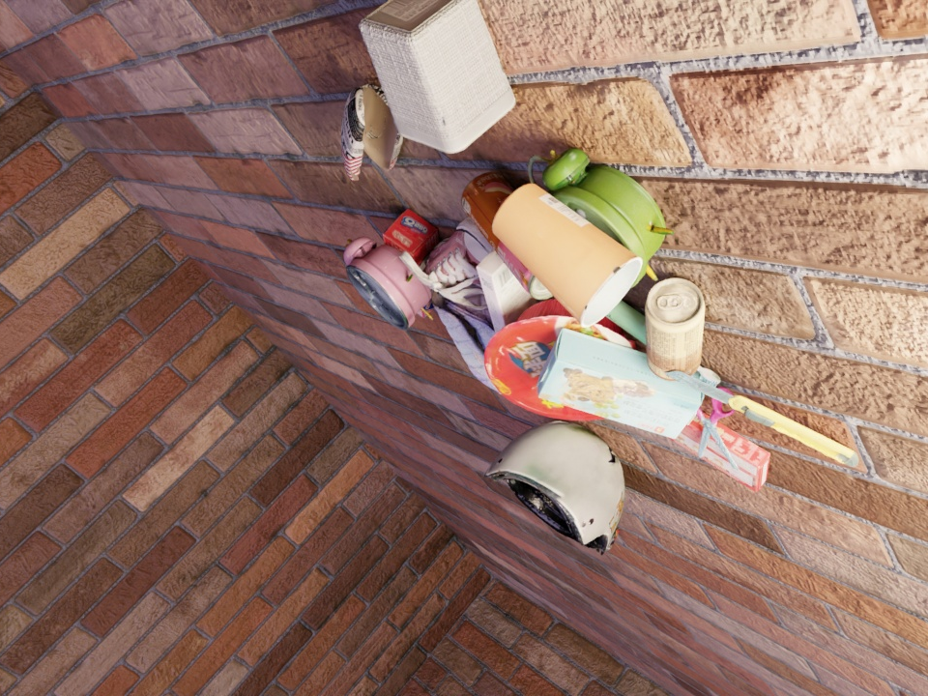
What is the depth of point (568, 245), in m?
0.74
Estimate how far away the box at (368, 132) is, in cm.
104.2
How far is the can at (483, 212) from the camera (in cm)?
92.7
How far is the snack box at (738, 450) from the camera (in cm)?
109.7
